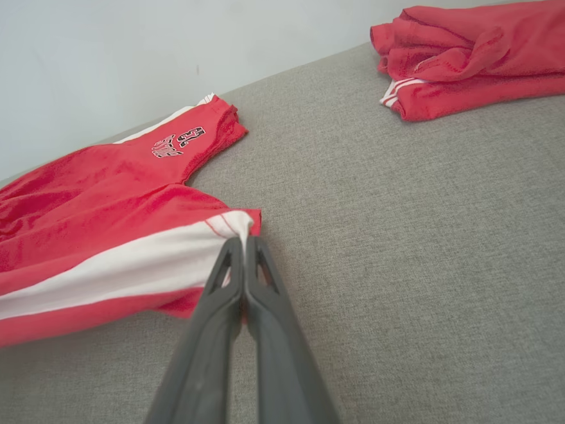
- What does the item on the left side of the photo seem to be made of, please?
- It seems to be made of soft, flexible fabric.
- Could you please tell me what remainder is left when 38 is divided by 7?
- 3
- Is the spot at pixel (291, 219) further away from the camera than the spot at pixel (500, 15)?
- nope
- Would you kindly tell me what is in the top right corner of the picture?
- Folded red clothing
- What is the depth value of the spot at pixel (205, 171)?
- approx. 301mm
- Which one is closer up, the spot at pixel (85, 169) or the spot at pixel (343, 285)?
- the spot at pixel (343, 285)
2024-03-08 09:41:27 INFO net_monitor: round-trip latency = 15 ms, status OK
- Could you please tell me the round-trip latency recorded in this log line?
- 15 ms
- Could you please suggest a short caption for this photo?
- Gripper pinching a red and white garment
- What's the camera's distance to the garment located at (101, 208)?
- approx. 261mm
